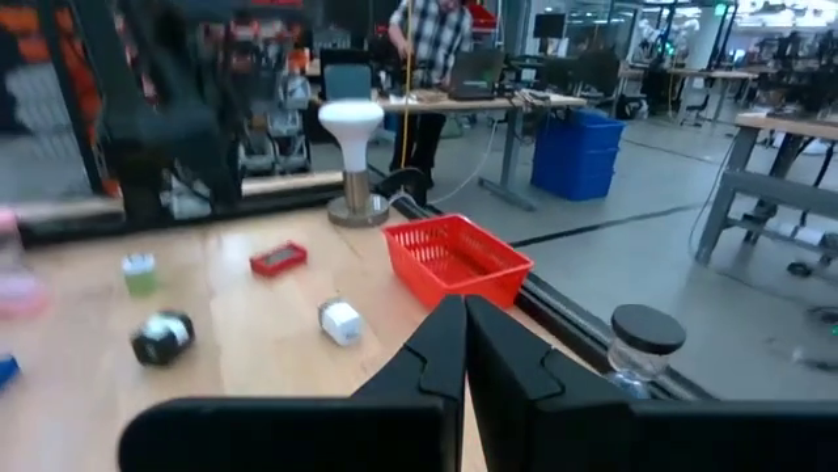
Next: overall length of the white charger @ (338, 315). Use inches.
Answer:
1.9 inches or so.
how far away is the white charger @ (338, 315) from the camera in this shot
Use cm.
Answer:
Estimated at 39.8 centimeters.
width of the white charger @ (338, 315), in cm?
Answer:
Looks like 3.1 centimeters.
